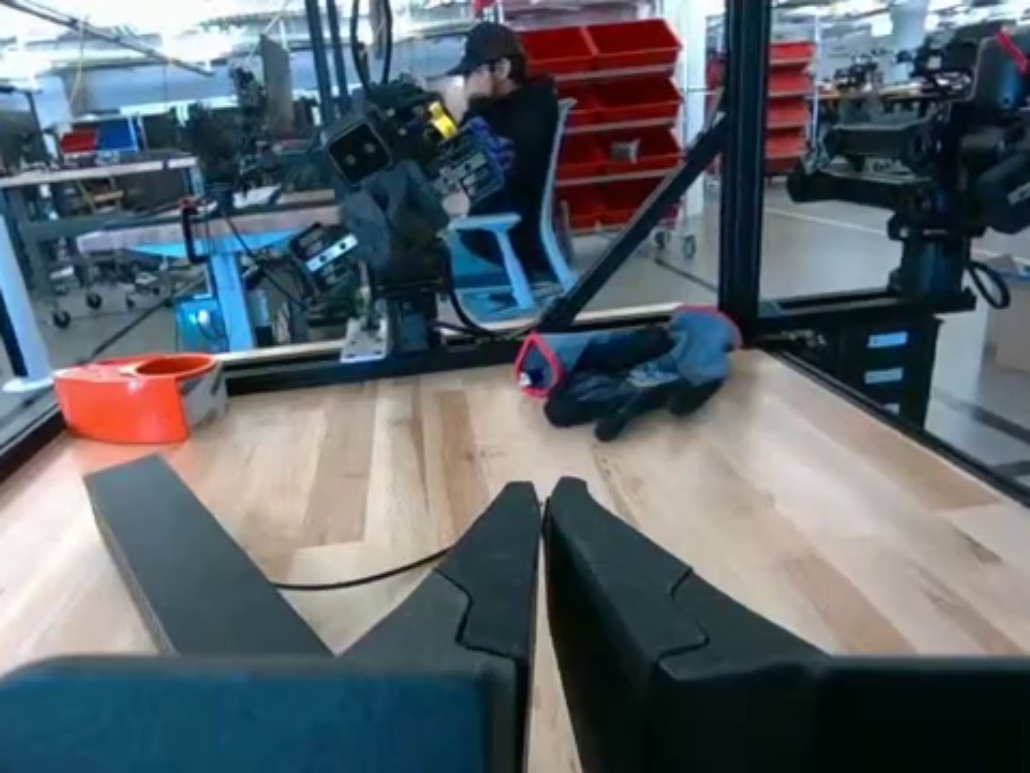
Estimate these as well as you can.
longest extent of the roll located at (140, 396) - 16 cm
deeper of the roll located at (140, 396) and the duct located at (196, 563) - the roll
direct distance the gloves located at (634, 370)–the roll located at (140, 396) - 47 cm
